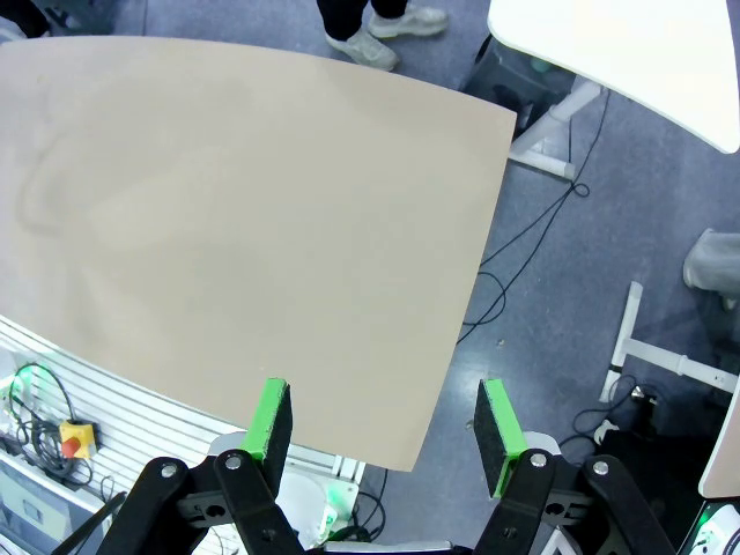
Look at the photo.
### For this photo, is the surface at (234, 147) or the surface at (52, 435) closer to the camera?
the surface at (234, 147)

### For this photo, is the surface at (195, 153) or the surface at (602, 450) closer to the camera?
the surface at (195, 153)

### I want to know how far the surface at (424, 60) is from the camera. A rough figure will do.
5 ft

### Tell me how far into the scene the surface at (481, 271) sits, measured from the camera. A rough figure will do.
5 ft

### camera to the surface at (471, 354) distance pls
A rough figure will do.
5 ft

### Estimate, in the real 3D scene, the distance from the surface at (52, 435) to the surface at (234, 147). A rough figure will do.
3 ft

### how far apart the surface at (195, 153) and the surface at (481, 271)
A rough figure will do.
4 ft

